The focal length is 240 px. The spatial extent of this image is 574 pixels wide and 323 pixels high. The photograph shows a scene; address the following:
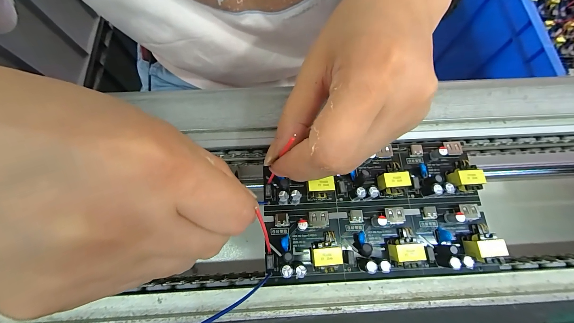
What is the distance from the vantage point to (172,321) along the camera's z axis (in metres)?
0.14

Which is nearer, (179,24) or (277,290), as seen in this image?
(277,290)

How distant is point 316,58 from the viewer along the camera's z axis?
129 millimetres

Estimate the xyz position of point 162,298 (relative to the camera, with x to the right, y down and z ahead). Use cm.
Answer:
(-7.5, 8.3, 14.8)

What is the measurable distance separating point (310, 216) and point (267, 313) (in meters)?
0.06

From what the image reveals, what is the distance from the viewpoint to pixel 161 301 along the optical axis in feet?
0.48

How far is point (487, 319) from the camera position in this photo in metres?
0.14

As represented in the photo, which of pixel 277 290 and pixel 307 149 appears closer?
pixel 307 149

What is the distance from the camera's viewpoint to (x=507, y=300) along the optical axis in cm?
14.6

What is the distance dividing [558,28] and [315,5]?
2.151 ft

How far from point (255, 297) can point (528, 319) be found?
0.527 ft

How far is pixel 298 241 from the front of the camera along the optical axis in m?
0.17

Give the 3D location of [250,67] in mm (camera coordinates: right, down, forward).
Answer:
(-39, -101, 261)

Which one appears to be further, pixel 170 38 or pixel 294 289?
pixel 170 38

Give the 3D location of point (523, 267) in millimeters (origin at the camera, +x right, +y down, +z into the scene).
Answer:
(161, 72, 165)

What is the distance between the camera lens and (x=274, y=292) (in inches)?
5.93

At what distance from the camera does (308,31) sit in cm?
23.0

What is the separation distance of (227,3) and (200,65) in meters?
0.07

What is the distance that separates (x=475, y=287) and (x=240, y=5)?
0.27m

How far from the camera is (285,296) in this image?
0.15m

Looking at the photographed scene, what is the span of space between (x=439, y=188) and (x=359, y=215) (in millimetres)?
56

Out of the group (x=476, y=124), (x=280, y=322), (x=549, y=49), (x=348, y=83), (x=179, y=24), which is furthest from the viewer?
(x=549, y=49)

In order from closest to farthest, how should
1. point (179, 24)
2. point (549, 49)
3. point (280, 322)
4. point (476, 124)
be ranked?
point (280, 322), point (476, 124), point (179, 24), point (549, 49)
